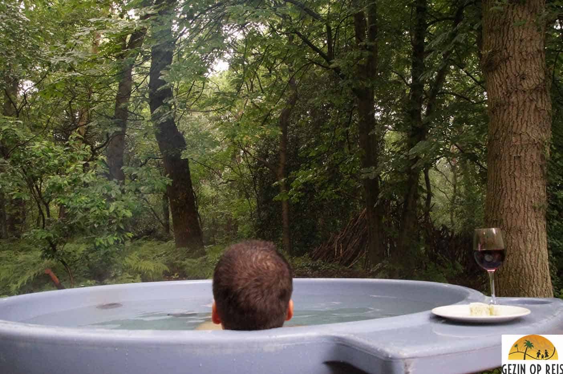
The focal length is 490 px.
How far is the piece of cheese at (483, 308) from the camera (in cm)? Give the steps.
Edge pixels: (469, 309), (494, 309)
Real size ~ 7.6 cm
Size in pixels = 494 - 469 = 25 px
Depth = focal length * real size / size in pixels = 490 * 7.6 / 25 = 149.0 cm
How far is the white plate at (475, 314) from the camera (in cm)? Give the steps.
Edge pixels: (431, 313), (530, 313)
Real size ~ 28.7 cm
Size in pixels = 530 - 431 = 99 px
Depth = focal length * real size / size in pixels = 490 * 28.7 / 99 = 142.1 cm
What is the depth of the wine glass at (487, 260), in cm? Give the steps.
Edge pixels: (491, 227), (491, 303)
Real size ~ 28.3 cm
Size in pixels = 303 - 227 = 76 px
Depth = focal length * real size / size in pixels = 490 * 28.3 / 76 = 182.5 cm
